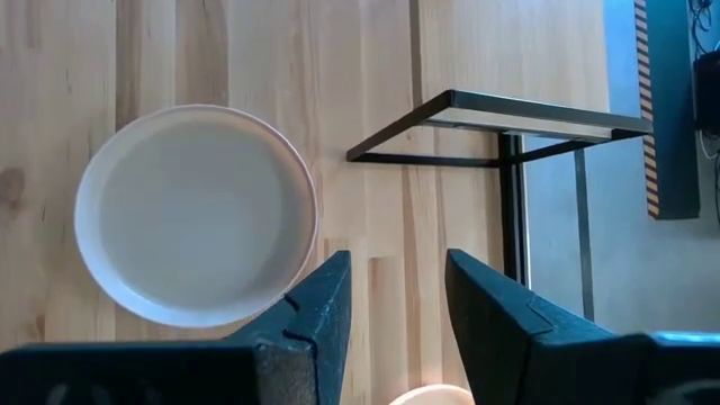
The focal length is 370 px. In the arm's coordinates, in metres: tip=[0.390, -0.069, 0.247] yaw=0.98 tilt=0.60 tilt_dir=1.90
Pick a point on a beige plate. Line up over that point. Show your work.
Beige plate: at (197, 214)
Where the gripper would land: (274, 248)
Gap right in the image: about -0.068 m
Gap up in the image: about 0.030 m
Image right, in the arm's axes = (cos(yaw), sin(yaw)) = (cos(0.98), sin(0.98)) = (0.557, 0.830)
Image up, in the arm's axes = (-sin(yaw), cos(yaw)) = (-0.830, 0.557)
Move = gap right * image right + gap up * image up = -0.068 * (0.557, 0.830) + 0.030 * (-0.830, 0.557) = (-0.063, -0.040) m
New position = tip + move = (0.390, -0.069) + (-0.063, -0.040) = (0.327, -0.109) m
Length of the move = sqrt((-0.063)^2 + (-0.040)^2) = 0.075 m
Already lined up (within 0.02 m)? 0.075 >= 0.02, so no
